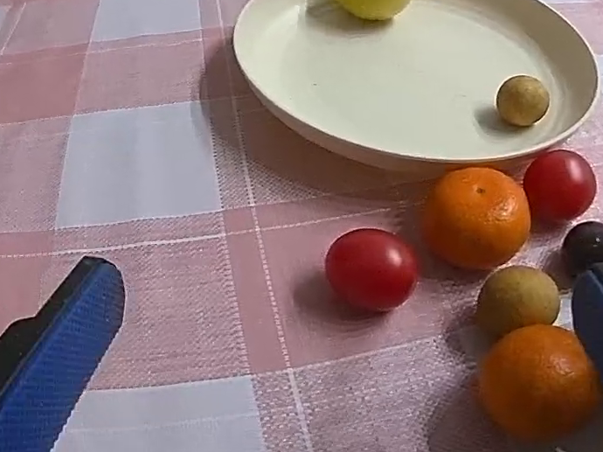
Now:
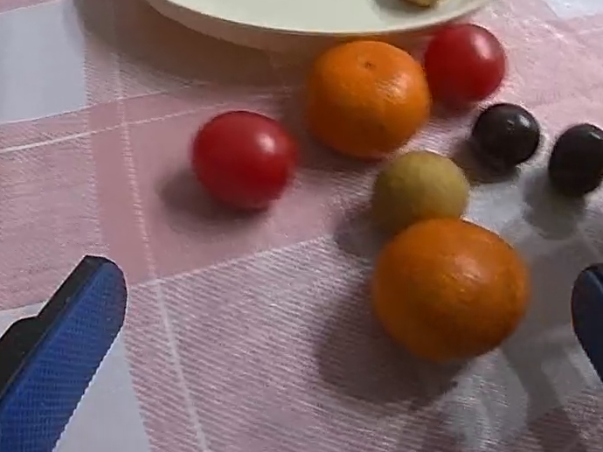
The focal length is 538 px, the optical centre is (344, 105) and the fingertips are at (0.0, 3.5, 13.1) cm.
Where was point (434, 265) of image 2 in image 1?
[531, 362]
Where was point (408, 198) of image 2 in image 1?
[510, 306]
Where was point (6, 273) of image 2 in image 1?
[146, 355]
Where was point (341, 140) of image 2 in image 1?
[455, 255]
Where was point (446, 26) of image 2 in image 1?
[544, 151]
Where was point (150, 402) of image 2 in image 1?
out of view
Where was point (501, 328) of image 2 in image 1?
[585, 414]
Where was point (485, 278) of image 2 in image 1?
[573, 373]
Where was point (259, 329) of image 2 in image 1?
[379, 412]
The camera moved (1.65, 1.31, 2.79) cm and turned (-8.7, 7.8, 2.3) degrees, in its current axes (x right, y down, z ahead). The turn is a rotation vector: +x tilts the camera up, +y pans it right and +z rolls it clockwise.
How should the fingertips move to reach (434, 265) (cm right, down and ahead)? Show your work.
Match in image 1: (531, 362)
Lens distortion: too large to triangulate
Depth ≈ 12.1 cm
Right of the camera ≈ 2.1 cm
Down from the camera ≈ 3.8 cm
From the fingertips = (right, down, depth) - fingertips = (2.1, 3.8, 12.1) - (0.0, 3.5, 13.1) = (2.1, 0.3, -1.0) cm
Between the fingers? maybe
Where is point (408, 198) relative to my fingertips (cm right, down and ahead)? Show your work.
Match in image 1: (510, 306)
Lens distortion: too large to triangulate
Depth ≈ 14.8 cm
Right of the camera = (x - centre x) × depth / focal length = (408 - 344) × 14.8 / 538 = 1.8 cm
Down from the camera = (y - centre y) × depth / focal length = (198 - 105) × 14.8 / 538 = 2.6 cm
From the fingertips = (right, down, depth) - fingertips = (1.8, 2.6, 14.8) - (0.0, 3.5, 13.1) = (1.8, -0.9, 1.7) cm
Between the fingers? no
